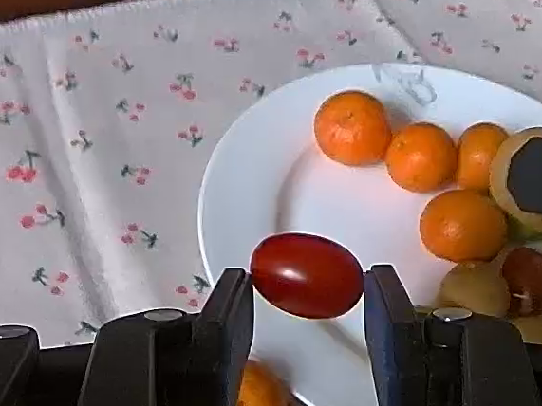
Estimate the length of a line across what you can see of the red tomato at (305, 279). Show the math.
Physical size ≈ 1.8 cm
Endpoints: (299, 317), (313, 235)
Apparent size = sqrt((313 - 299)^2 + (317 - 235)^2) = 83 px
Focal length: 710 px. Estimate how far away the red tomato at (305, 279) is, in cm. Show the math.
Distance from the camera = focal length * physical size / apparent size = 710 * 1.8 / 83 = 15.4 cm
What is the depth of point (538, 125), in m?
0.34
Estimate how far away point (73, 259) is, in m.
0.25
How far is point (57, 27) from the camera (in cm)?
34.4
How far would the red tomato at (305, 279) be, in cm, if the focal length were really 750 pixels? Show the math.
Distance from the camera = focal length * physical size / apparent size = 750 * 1.8 / 83 = 16.3 cm
